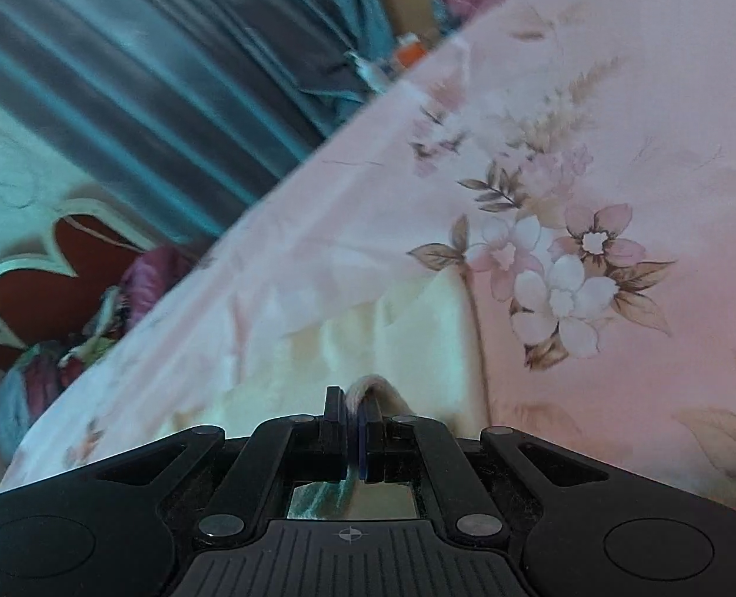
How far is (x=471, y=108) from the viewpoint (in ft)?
1.08

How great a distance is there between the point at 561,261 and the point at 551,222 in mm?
28

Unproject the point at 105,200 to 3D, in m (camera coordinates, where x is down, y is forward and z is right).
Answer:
(-0.383, 1.462, -1.020)

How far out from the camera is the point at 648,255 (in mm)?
186

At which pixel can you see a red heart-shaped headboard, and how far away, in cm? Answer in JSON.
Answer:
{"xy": [56, 262], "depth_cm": 155.5}

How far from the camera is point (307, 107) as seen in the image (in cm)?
135.1

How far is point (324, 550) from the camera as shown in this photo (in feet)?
0.18

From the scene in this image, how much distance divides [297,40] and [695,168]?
4.392 feet

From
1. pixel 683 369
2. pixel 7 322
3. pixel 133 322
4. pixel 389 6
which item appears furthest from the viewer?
pixel 7 322

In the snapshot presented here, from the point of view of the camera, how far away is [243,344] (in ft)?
1.20

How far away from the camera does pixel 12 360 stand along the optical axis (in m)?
1.81

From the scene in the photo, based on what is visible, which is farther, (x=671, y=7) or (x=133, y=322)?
(x=133, y=322)

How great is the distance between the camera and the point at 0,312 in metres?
1.63

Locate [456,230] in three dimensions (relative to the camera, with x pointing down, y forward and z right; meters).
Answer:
(-0.044, 0.279, 0.058)

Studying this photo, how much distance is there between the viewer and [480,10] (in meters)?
1.08

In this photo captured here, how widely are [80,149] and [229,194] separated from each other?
59.9 centimetres

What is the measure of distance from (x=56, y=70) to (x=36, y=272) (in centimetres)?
94.6

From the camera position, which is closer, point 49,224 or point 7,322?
point 49,224
